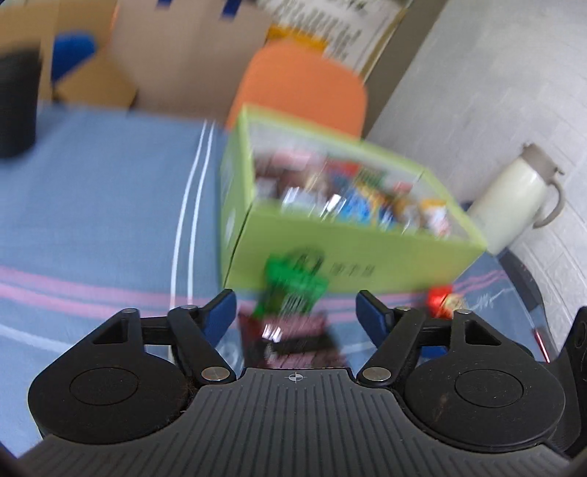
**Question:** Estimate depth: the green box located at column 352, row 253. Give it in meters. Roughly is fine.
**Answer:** 0.21 meters

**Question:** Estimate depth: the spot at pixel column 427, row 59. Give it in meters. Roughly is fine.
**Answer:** 0.81 meters

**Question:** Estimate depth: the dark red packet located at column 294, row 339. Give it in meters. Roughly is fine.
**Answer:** 0.17 meters

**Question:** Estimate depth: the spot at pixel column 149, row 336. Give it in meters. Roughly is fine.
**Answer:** 0.08 meters

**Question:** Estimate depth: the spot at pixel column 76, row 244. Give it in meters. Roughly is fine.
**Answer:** 0.17 meters

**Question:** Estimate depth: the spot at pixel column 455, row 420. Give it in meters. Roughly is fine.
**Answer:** 0.04 meters

